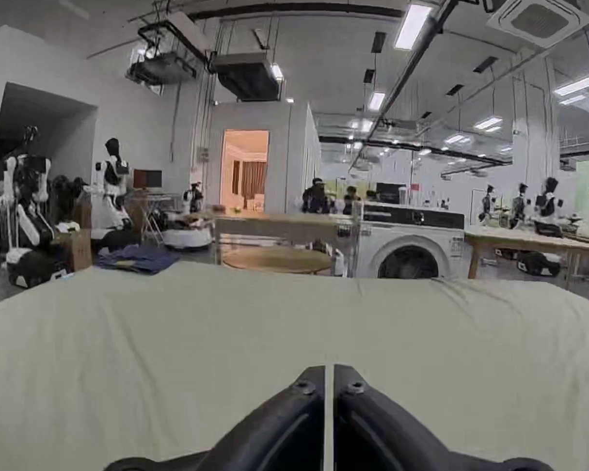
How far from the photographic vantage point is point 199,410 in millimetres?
313

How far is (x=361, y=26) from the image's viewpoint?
17.642ft

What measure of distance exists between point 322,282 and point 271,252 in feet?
3.716

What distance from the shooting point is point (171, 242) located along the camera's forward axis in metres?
3.723

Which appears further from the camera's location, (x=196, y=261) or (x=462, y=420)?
(x=196, y=261)

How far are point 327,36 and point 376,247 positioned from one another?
7012 millimetres

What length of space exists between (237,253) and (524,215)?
208.23 inches

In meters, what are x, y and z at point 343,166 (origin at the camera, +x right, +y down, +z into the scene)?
(1.468, -2.087, 8.101)

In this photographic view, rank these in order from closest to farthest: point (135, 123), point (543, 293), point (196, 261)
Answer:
point (543, 293), point (196, 261), point (135, 123)

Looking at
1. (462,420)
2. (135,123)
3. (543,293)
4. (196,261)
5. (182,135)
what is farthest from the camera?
(182,135)

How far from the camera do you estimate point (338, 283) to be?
3.099 ft

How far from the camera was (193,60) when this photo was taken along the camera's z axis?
522.7 centimetres

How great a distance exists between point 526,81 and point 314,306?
783.6 cm

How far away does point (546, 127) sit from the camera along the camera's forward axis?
14.628 feet

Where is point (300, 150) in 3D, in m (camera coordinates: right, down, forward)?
(0.124, -1.997, 6.298)

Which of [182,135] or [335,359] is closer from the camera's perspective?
[335,359]

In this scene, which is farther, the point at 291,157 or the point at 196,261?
the point at 291,157

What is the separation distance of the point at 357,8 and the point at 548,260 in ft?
15.363

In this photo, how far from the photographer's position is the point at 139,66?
442.5cm

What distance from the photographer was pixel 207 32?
5080 millimetres

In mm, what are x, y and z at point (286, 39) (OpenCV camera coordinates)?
(-349, -5217, 6226)

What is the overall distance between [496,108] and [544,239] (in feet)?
23.759

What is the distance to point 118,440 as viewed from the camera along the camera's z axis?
0.229 m
